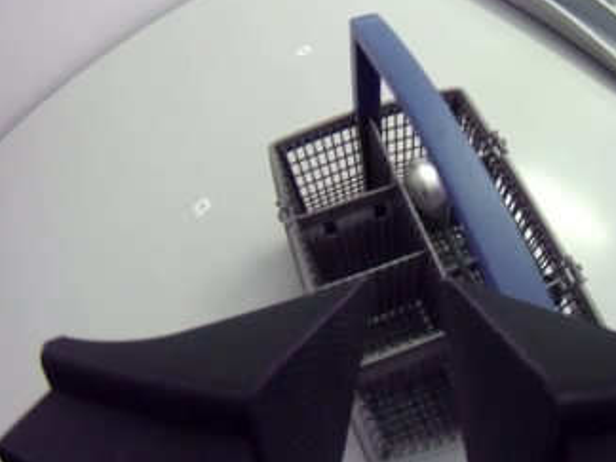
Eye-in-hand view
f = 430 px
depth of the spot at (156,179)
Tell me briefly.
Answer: It's about 45.8 centimetres away.
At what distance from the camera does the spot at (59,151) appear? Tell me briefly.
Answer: Looks like 51.6 centimetres.
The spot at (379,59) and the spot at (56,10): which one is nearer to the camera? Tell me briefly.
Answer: The spot at (379,59) is nearer.
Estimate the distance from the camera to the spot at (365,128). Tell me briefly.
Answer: 29.4 centimetres, roughly.
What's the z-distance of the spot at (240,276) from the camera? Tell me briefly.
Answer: Maybe 38.9 centimetres.
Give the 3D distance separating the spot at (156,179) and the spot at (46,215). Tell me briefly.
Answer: approx 16.8 centimetres
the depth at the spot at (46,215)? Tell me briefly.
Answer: Looks like 47.0 centimetres.
